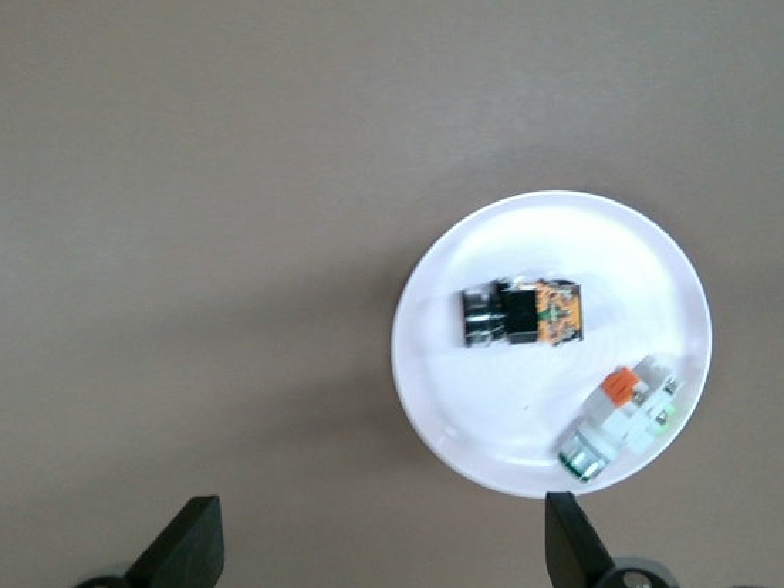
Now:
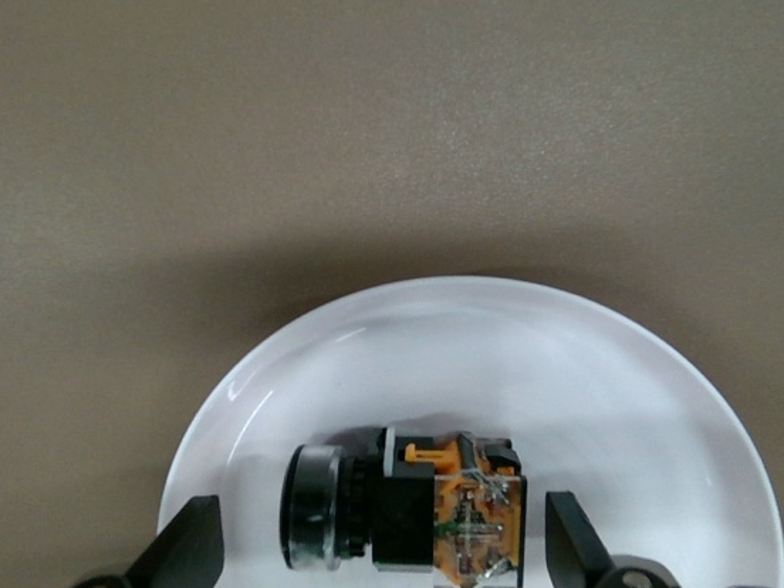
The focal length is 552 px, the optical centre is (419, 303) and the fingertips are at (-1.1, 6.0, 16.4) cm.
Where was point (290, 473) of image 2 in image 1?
[463, 302]
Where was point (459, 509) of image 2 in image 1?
[548, 304]
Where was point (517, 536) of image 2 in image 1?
[578, 315]
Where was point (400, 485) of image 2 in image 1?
[519, 294]
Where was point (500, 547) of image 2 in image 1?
[569, 321]
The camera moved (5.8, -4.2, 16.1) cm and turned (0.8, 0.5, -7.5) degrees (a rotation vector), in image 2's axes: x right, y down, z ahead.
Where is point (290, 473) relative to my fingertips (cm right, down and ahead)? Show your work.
In image 1: (463, 302)
Lens distortion: small
Without the rotation = (463, 302) rotated by (-0.8, -0.5, 7.5) degrees = (457, 315)
Parallax in x = 457 − 290 = 167 px
Pixels from centre = 457 − 419 = 38 px
Depth = (focal length × move right − pixels from centre × move ahead) / parallax = (552 × 5.8 − 38 × 16.1) / 167 = (3201.6 − 611.8) / 167 = 2589.8 / 167 = 15.5 cm
Right of the camera = (x − centre x) × depth / focal length = (290 − 419) × 15.5 / 552 = -3.6 cm
Down from the camera = (y − centre y) × depth / focal length = (473 − 303) × 15.5 / 552 = 4.8 cm
Offset = (right, down, depth) − fingertips = (-3.6, 4.8, 15.5) − (-1.1, 6.0, 16.4) = (-2.5, -1.2, -0.9) cm
Would closing now pinch that exact spot? maybe
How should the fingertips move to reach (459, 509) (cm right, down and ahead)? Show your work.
In image 1: (548, 304)
Lens distortion: small
Without the rotation = (548, 304) rotated by (-0.8, -0.5, 7.5) degrees = (541, 328)
Parallax in y = 328 − 509 = -181 px
Pixels from centre = 328 − 303 = 25 px
Depth = (focal length × move down − pixels from centre × move ahead) / parallax = (552 × (-4.2) − 25 × 16.1) / (-181) = (-2318.4 − 402.5) / (-181) = -2720.9 / (-181) = 15.0 cm
Right of the camera = (x − centre x) × depth / focal length = (459 − 419) × 15.0 / 552 = 1.1 cm
Down from the camera = (y − centre y) × depth / focal length = (509 − 303) × 15.0 / 552 = 5.6 cm
Offset = (right, down, depth) − fingertips = (1.1, 5.6, 15.0) − (-1.1, 6.0, 16.4) = (2.2, -0.4, -1.4) cm
Would closing now pinch that exact spot? maybe
